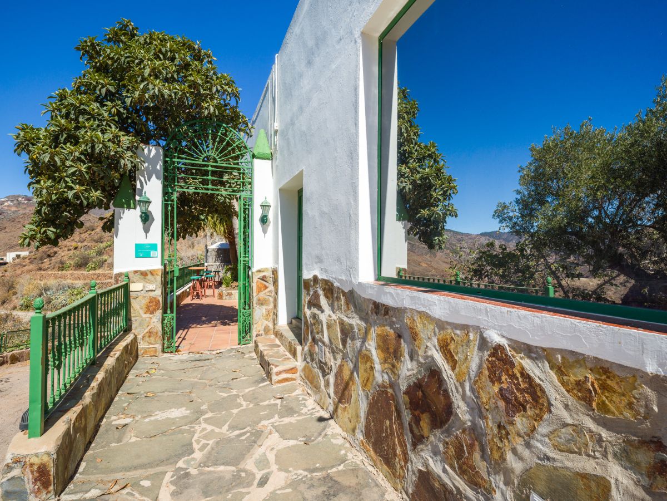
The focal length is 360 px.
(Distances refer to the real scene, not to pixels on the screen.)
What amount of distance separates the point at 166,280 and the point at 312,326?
3.57 meters

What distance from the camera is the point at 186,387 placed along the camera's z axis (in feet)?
14.8

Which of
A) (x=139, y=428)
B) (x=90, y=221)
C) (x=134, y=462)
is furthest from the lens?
(x=90, y=221)

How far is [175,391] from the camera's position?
4.40 m

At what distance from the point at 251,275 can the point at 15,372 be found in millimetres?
6449

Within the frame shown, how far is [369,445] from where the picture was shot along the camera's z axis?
8.84 ft

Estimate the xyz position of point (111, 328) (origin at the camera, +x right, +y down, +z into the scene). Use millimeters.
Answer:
(-2803, 983, 4628)

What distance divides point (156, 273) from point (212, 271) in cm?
1163

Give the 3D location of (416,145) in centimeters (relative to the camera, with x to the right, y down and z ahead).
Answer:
(57, -73, 247)

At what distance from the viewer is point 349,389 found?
10.1 ft

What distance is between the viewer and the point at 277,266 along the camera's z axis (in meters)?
6.24

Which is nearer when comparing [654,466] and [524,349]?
[654,466]

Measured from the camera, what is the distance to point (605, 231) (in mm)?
1231

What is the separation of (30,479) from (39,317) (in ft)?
3.29

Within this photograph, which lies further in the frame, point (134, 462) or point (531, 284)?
point (134, 462)

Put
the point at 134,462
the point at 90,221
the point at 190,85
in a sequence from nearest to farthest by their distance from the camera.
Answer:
the point at 134,462, the point at 190,85, the point at 90,221

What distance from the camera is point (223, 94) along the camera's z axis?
698 centimetres

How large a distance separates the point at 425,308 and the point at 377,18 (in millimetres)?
2173

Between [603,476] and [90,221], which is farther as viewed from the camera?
[90,221]

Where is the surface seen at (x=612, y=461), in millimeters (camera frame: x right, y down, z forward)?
(841, 636, 1060)

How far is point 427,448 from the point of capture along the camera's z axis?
2.00 metres

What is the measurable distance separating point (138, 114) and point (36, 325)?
5106 mm

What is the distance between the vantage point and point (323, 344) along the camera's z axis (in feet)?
11.9
